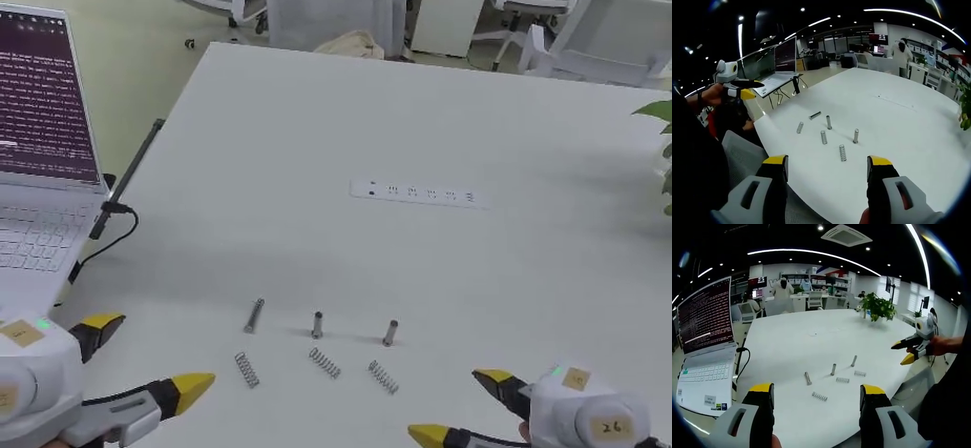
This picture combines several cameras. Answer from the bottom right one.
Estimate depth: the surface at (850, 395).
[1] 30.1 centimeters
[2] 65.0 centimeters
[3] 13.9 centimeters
1
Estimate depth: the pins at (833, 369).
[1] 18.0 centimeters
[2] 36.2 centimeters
2
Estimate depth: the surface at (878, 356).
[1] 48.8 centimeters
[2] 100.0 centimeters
1
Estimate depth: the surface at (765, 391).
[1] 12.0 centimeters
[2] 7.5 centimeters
2
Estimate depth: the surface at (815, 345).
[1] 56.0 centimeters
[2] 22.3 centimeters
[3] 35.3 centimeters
1
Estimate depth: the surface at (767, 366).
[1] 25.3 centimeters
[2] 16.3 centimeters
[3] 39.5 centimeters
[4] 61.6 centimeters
3
